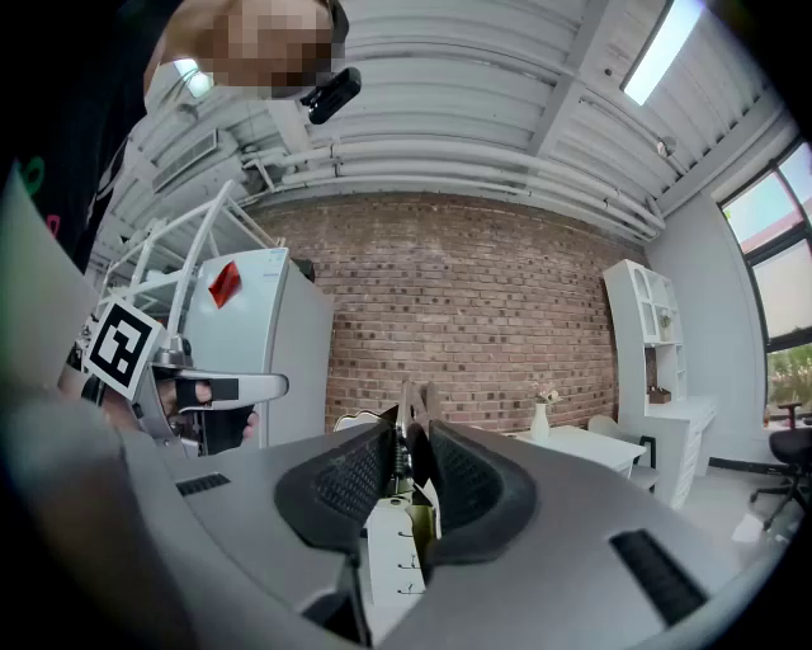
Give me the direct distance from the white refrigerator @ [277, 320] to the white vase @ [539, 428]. 53.3 inches
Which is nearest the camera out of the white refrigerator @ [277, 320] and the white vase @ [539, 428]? the white refrigerator
